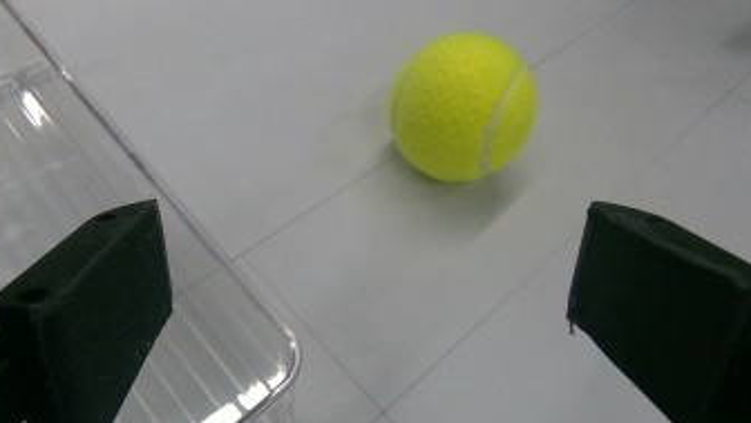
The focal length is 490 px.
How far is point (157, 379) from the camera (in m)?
0.183
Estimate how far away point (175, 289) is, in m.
0.203
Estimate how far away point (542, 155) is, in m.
0.262
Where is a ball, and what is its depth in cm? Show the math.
Position in the image: (466, 104)
Opposite edges: (410, 56), (513, 159)
Apparent size = √((513 - 410)² + (159 - 56)²) = 146 px
Real size ≈ 6.4 cm
Depth = focal length · real size / apparent size = 490 · 6.4 / 146 = 21.5 cm
